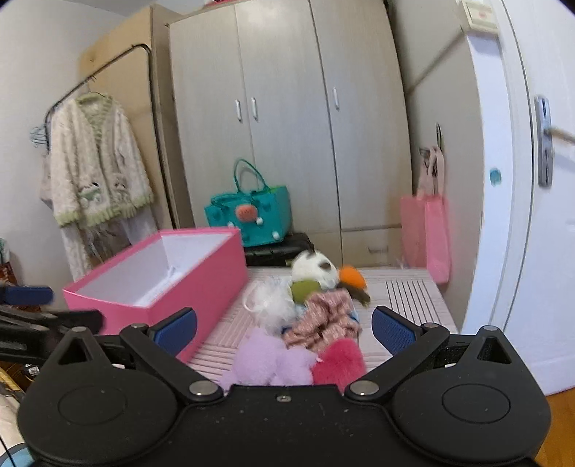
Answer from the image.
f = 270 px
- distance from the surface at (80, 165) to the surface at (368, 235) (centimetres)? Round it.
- 137 centimeters
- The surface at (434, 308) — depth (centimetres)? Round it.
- 37 centimeters
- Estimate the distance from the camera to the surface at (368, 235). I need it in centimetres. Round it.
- 122 centimeters
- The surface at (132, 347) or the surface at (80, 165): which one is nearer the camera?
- the surface at (132, 347)
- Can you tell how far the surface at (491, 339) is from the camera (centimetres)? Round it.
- 7 centimeters
